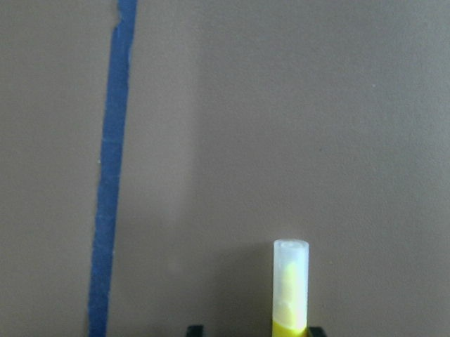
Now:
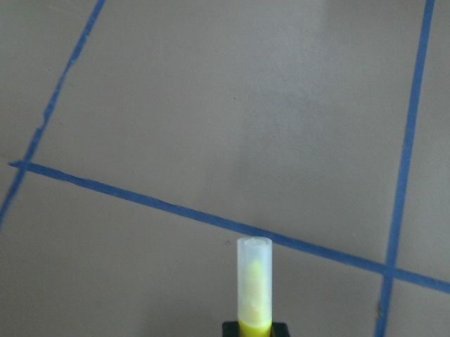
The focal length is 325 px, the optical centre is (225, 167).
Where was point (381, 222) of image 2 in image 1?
out of view
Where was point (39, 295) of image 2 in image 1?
out of view
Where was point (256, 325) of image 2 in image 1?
moved
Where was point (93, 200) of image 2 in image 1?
out of view
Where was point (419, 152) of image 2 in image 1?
out of view
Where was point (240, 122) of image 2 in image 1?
out of view
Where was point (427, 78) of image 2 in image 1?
out of view
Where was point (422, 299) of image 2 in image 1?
out of view
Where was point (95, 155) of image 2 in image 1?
out of view
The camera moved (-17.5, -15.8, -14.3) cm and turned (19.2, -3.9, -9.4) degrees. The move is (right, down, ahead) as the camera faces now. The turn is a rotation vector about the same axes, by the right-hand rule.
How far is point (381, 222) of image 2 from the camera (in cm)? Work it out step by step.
Match in image 1: out of view, so can't triangulate
Depth by eye ≈ 33.1 cm
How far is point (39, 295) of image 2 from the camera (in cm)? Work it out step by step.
Match in image 1: out of view, so can't triangulate
Depth by eye ≈ 32.9 cm
